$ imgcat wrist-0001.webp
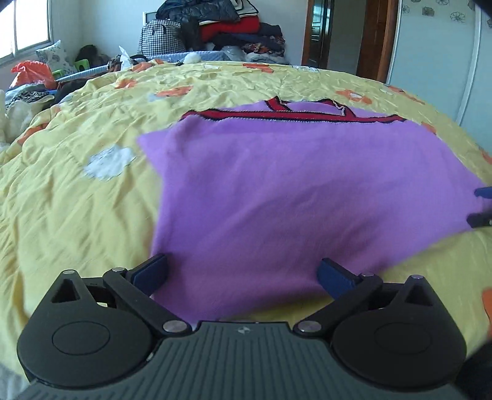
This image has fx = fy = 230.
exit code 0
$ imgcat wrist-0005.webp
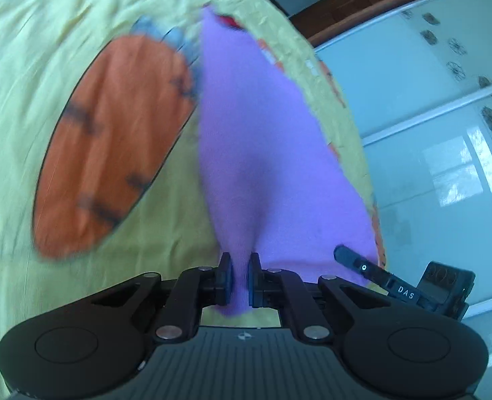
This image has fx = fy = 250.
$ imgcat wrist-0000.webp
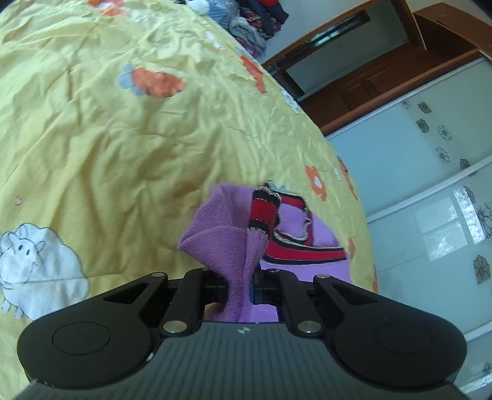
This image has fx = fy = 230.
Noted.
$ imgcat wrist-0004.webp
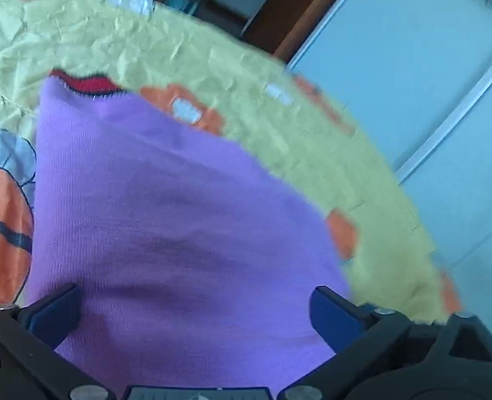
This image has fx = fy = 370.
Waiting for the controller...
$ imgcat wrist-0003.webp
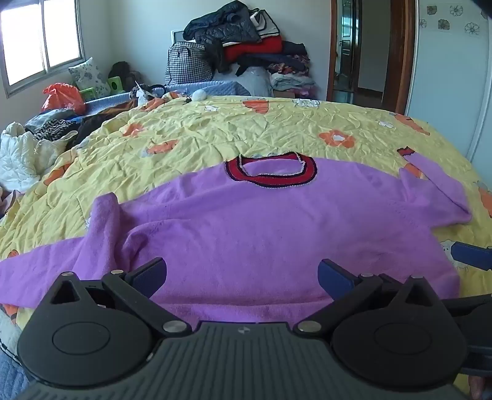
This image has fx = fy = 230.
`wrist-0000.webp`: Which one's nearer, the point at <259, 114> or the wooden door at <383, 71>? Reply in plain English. Of the point at <259, 114> and the wooden door at <383, 71>, the shallower in depth is the point at <259, 114>.
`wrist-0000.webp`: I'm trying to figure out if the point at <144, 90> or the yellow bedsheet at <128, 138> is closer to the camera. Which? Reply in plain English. Measured from the camera, the closer of the point at <144, 90> and the yellow bedsheet at <128, 138> is the yellow bedsheet at <128, 138>.
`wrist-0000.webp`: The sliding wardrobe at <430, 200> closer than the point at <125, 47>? no
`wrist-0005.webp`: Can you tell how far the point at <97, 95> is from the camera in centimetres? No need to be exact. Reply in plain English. The point at <97, 95> has a depth from the camera of 13 cm.
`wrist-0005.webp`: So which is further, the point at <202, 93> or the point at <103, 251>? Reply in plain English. Seen from the camera, of the point at <202, 93> and the point at <103, 251> the further one is the point at <202, 93>.
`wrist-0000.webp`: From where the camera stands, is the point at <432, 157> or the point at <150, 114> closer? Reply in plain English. Between the point at <432, 157> and the point at <150, 114>, the lens is nearest to the point at <150, 114>.
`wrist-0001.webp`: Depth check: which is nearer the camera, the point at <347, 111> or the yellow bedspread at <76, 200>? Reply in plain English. Comparing the point at <347, 111> with the yellow bedspread at <76, 200>, the nearer to the camera is the yellow bedspread at <76, 200>.
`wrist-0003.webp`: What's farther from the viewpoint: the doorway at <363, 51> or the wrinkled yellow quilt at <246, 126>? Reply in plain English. From the camera's viewpoint, the farther of the doorway at <363, 51> and the wrinkled yellow quilt at <246, 126> is the doorway.
